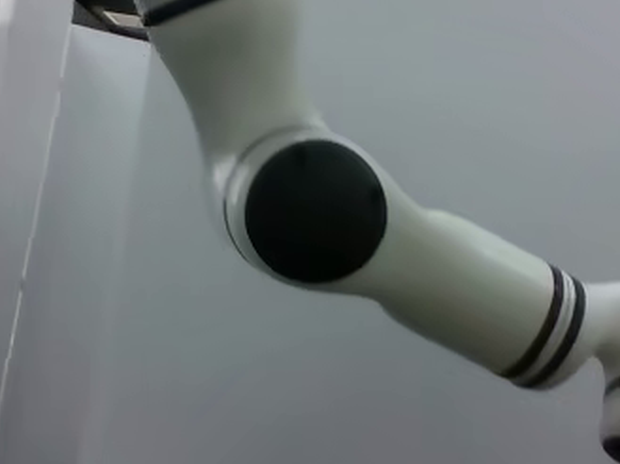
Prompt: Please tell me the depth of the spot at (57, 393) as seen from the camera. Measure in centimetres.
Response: Close to 312.8 cm.

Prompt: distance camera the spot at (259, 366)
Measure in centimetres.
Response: 73.4 cm.

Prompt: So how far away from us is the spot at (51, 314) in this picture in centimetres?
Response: It's about 313.4 cm away.

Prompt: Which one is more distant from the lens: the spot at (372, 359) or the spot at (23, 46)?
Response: I think the spot at (23, 46).

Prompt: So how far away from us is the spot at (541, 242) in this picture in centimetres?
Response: Maybe 72.0 cm.

